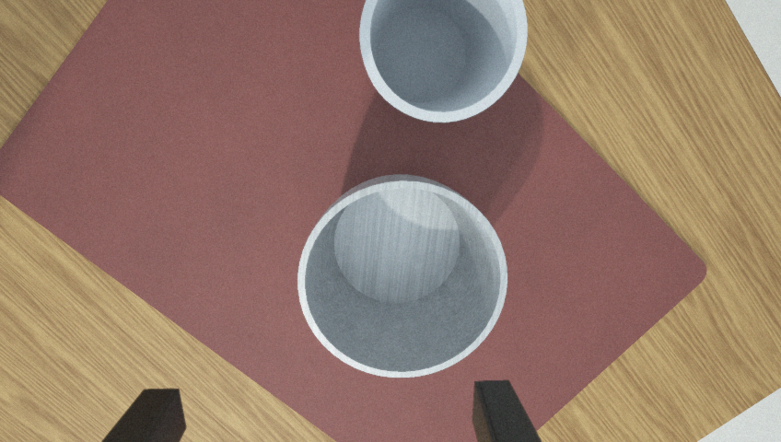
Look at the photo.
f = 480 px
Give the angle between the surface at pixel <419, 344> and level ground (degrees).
85°.
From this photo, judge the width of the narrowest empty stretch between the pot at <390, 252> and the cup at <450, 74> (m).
0.029 m.
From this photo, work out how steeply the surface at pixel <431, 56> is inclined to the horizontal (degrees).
0°.
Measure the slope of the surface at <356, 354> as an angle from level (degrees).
88°.
